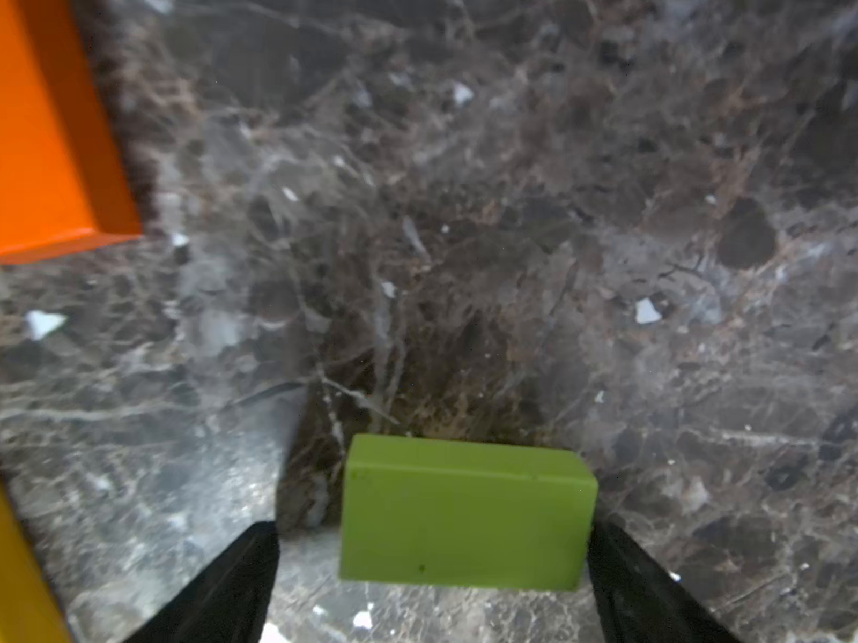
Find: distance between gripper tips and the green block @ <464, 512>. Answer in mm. 20 millimeters
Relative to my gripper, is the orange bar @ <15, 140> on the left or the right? left
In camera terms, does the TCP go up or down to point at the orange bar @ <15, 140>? up
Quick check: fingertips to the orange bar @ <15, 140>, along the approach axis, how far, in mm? 12 millimeters
